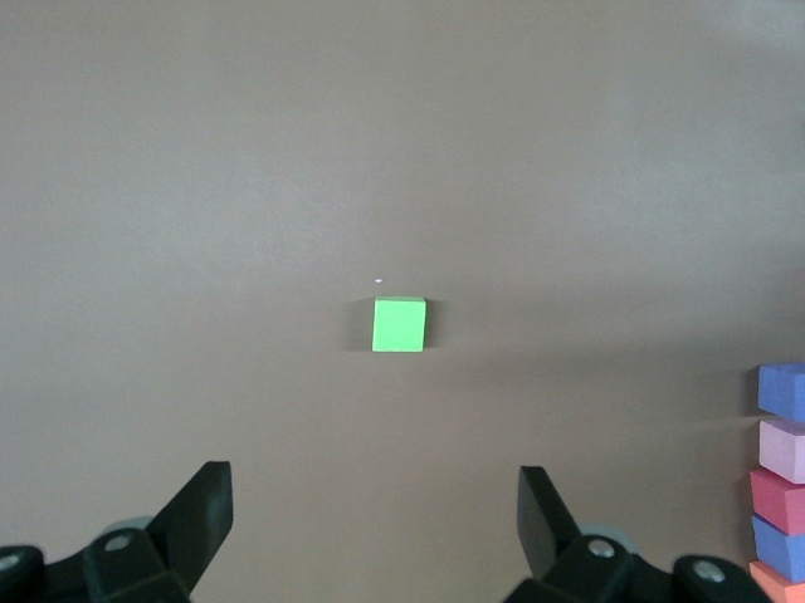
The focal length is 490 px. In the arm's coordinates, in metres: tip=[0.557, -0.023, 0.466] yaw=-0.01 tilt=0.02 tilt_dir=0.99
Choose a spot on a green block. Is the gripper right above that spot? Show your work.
Green block: pixel (398, 314)
Going straight down, the gripper lands at: (394, 335)
Offset right in the image ≈ 0.005 m
Offset up in the image ≈ 0.025 m
Image right, in the arm's axes = (cos(yaw), sin(yaw)) = (cos(-0.01), sin(-0.01)) = (1.000, -0.010)
Image up, in the arm's axes = (-sin(yaw), cos(yaw)) = (0.010, 1.000)
Move = offset right × image right + offset up × image up = 0.005 × (1.000, -0.010) + 0.025 × (0.010, 1.000) = (0.005, 0.025) m
New position = tip + move = (0.557, -0.023) + (0.005, 0.025) = (0.562, 0.002) m
Length of the move = √(0.005² + 0.025²) = 0.025 m
Lined up (within 0.02 m)? 0.025 ≥ 0.02, so no
